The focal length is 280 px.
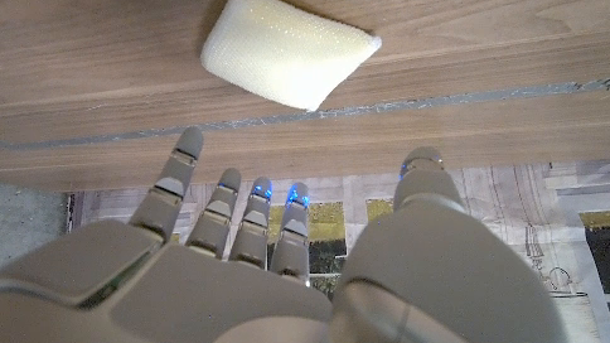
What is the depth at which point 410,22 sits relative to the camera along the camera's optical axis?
197 mm

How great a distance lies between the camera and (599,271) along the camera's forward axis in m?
0.476

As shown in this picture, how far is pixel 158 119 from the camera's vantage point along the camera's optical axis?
0.987 ft

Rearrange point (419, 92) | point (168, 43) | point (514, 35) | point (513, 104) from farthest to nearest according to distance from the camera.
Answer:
point (513, 104)
point (419, 92)
point (514, 35)
point (168, 43)

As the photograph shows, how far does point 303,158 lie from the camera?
1.469 ft

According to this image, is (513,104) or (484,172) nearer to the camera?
(513,104)

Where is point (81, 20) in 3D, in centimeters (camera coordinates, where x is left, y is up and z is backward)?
(14.2, 8.8, -17.2)

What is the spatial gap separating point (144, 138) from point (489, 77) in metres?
0.373

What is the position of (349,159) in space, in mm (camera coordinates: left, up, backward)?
(-70, 16, -463)

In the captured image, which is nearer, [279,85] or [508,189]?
[279,85]

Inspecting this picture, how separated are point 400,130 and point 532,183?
324 millimetres

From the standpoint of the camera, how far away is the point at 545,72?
0.264 m

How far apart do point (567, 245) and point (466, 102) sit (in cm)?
36.5

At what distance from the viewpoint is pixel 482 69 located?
10.00 inches

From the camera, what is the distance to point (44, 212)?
596 millimetres

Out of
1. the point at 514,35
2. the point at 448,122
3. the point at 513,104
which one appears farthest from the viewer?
the point at 448,122

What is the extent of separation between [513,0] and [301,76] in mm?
131

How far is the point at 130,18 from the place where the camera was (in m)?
0.174

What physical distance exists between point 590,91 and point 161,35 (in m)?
0.383

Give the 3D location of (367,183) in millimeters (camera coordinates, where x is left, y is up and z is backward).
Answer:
(-115, -23, -544)

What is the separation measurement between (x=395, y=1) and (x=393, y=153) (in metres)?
0.282

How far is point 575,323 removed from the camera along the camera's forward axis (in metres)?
0.457
